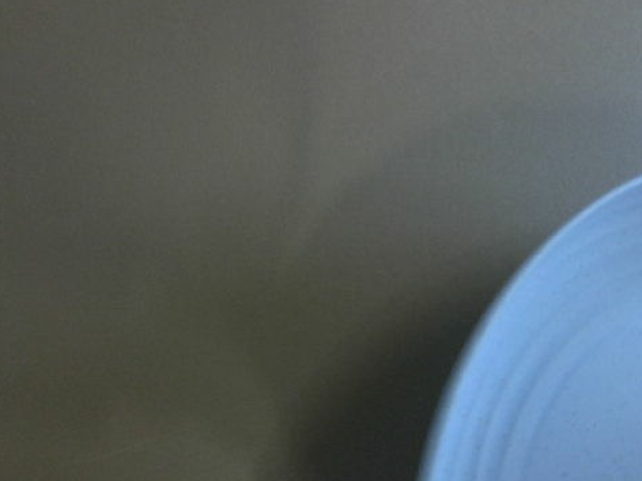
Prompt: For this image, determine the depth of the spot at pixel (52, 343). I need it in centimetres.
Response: 19

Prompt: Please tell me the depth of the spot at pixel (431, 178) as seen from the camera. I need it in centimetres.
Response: 21

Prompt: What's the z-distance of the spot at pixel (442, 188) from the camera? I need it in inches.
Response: 8

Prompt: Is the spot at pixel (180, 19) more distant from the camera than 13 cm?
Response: Yes.

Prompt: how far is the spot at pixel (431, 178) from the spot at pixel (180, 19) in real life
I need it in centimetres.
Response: 9

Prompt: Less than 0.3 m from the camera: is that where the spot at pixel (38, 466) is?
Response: Yes.

